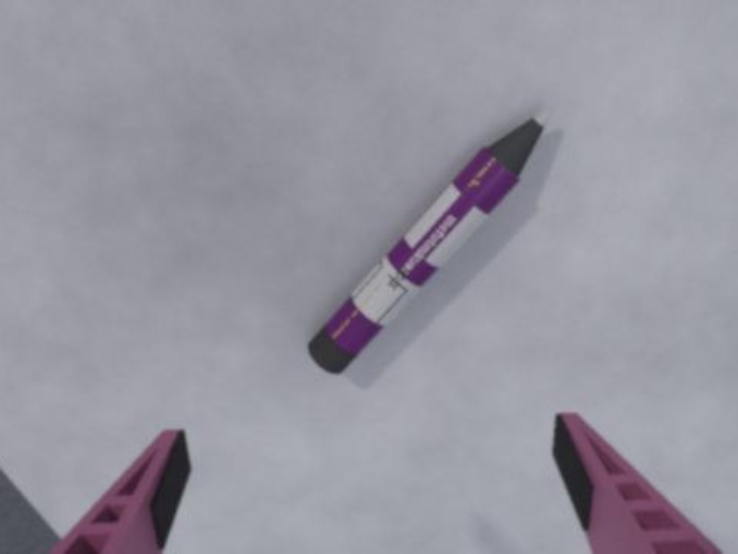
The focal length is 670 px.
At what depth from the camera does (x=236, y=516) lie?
30.9cm

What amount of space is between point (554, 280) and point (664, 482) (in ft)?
0.38

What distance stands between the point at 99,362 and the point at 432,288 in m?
0.14

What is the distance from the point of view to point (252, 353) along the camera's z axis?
0.897 ft

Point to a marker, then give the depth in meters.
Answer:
(426,246), 0.236 meters

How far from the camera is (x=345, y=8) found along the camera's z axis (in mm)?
220

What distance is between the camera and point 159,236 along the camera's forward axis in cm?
25.3

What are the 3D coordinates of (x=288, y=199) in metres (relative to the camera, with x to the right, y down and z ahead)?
(-0.029, -0.028, 0.247)

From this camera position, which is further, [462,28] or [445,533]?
[445,533]

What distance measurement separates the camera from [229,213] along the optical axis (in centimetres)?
24.9

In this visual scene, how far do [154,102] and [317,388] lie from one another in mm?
128

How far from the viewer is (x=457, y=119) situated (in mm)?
234

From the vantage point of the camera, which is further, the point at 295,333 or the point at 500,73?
the point at 295,333

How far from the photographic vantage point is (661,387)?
0.28 metres

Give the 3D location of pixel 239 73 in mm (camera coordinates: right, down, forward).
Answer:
(-44, -69, 228)

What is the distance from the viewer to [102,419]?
28.7cm

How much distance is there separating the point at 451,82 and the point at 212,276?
0.11 m

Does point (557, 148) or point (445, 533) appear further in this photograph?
point (445, 533)
